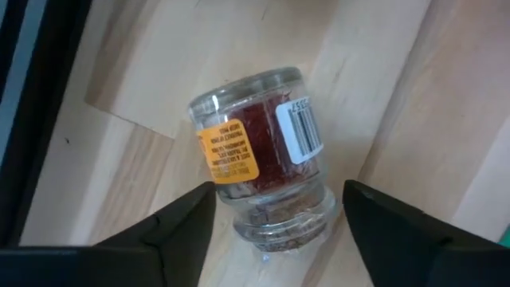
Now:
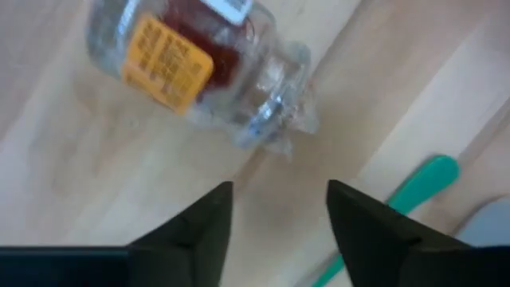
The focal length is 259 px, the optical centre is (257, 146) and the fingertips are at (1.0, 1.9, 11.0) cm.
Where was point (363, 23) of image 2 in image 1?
[410, 88]
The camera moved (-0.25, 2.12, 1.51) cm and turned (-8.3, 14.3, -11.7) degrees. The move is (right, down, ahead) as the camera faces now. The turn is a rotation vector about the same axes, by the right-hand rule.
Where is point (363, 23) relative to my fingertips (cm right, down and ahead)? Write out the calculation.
In image 1: (410, 88)
Lens distortion: small
With the camera's turn undone = (410, 88) rotated by (8.3, -14.3, 11.7) degrees = (347, 80)
Parallax in y = 80 - 23 = 57 px
Pixels from centre = 80 - 146 = -66 px
Depth = (focal length * move down - pixels from centre * move ahead) / parallax = (259 * 2.12 - (-66) * 1.51) / 57 = (549.08 - (-99.66)) / 57 = 648.74 / 57 = 11.4 cm
Right of the camera = (x - centre x) * depth / focal length = (363 - 257) * 11.4 / 259 = 4.7 cm
Down from the camera = (y - centre y) * depth / focal length = (23 - 146) * 11.4 / 259 = -5.4 cm
Offset = (right, down, depth) - fingertips = (4.7, -5.4, 11.4) - (1.0, 1.9, 11.0) = (3.7, -7.3, 0.4) cm
Would the fingertips close on that exact spot? no
